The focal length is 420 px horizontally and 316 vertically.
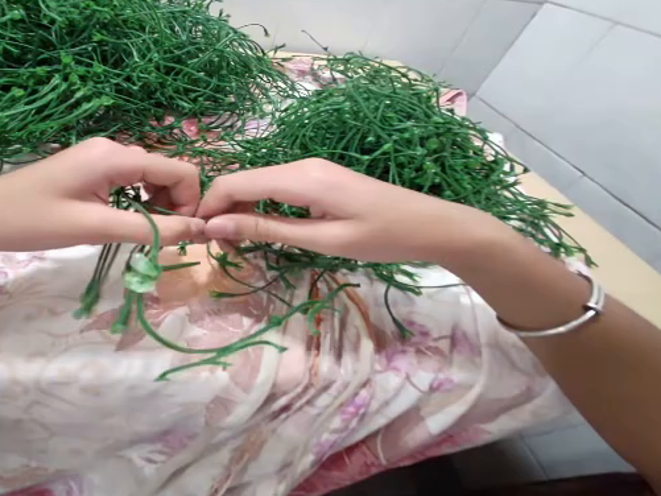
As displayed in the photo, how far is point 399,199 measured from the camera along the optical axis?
0.18 metres

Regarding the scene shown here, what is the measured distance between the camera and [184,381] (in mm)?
210

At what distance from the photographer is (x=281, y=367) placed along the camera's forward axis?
227mm

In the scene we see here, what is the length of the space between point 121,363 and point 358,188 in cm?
15.6

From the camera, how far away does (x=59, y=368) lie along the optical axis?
188 mm

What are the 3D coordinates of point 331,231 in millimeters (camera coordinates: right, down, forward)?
(0, -10, 179)

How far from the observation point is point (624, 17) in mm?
573

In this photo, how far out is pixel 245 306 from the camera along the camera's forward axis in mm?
238

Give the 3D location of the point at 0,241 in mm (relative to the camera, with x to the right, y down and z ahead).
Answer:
(-124, -1, 136)

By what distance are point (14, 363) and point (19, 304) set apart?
0.125 ft

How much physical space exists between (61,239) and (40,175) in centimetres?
3.4

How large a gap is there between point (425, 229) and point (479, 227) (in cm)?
2.6

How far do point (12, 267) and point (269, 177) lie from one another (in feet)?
0.56

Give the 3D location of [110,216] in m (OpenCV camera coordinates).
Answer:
(-0.083, -0.014, 0.146)

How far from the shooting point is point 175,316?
0.734 ft

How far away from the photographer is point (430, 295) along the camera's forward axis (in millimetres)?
286

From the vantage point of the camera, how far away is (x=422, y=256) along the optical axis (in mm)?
192
